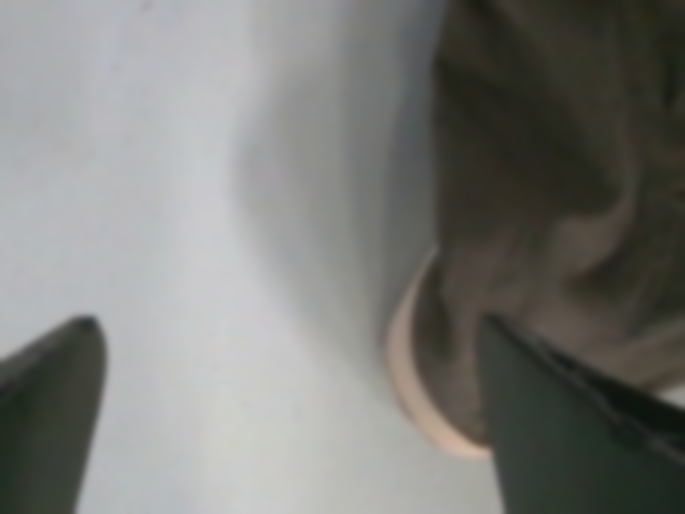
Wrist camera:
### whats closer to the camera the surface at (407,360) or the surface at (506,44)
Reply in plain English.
In the comparison between the surface at (407,360) and the surface at (506,44), the closer to the camera is the surface at (506,44).

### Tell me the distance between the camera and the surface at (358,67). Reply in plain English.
Along the camera's viewing axis, the surface at (358,67) is 21.9 cm out.

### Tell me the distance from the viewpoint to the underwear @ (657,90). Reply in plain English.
The underwear @ (657,90) has a depth from the camera of 20.8 cm.

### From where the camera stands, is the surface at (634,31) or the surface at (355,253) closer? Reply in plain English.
When the surface at (634,31) and the surface at (355,253) are compared by distance to the camera, the closer is the surface at (634,31).

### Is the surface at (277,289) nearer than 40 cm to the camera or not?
yes

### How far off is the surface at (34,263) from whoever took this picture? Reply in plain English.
Relative to the camera, the surface at (34,263) sits at a depth of 21.6 cm.

